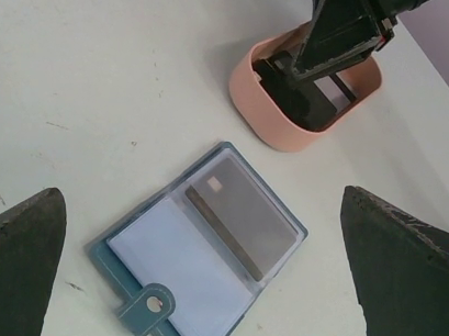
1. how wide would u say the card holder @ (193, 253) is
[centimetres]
10.3 centimeters.
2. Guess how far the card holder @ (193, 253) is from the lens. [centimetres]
32.5 centimeters.
